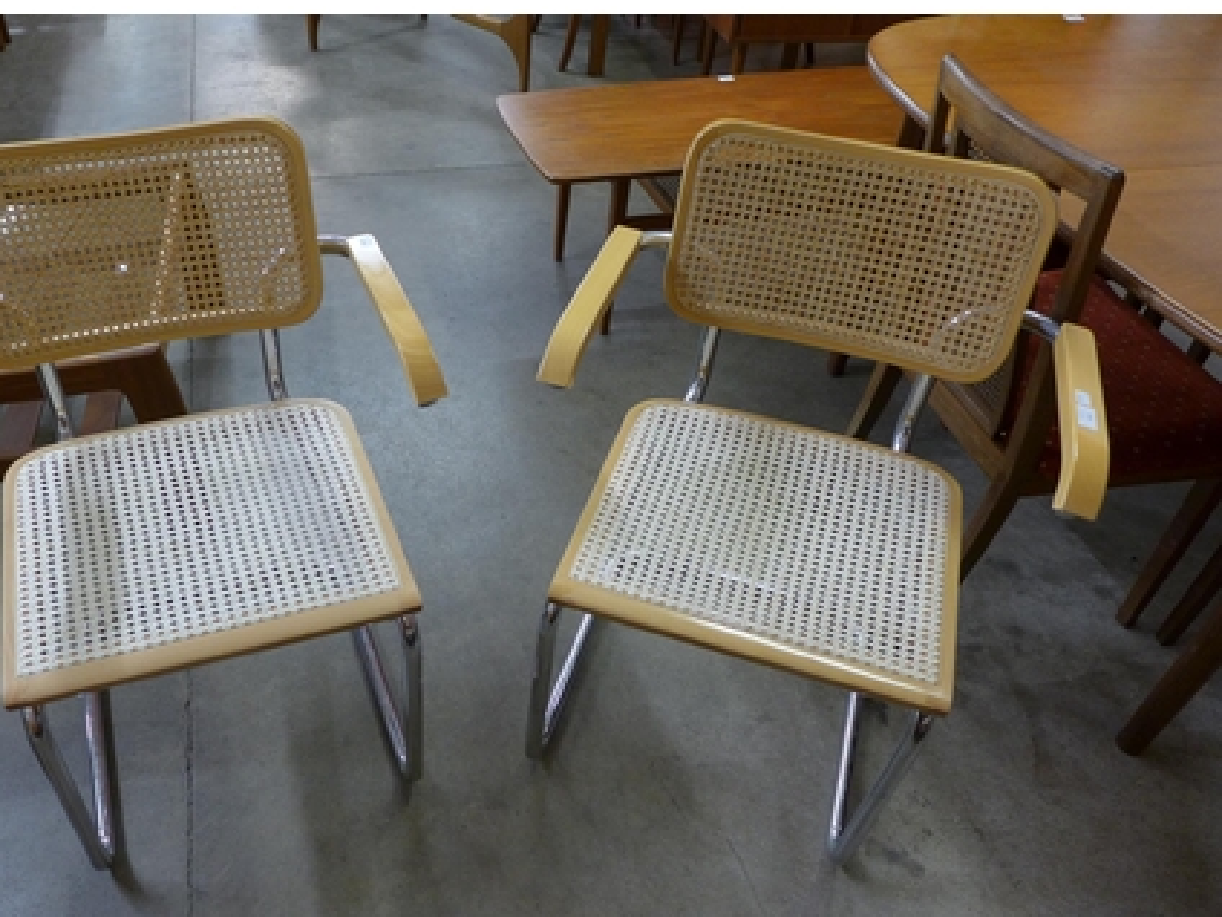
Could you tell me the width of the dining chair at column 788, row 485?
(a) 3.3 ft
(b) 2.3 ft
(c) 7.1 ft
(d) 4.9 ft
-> b
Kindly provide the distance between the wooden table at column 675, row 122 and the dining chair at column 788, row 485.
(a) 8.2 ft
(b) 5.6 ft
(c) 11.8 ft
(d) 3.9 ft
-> d
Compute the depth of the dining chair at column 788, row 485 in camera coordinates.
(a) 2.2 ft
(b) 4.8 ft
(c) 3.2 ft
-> b
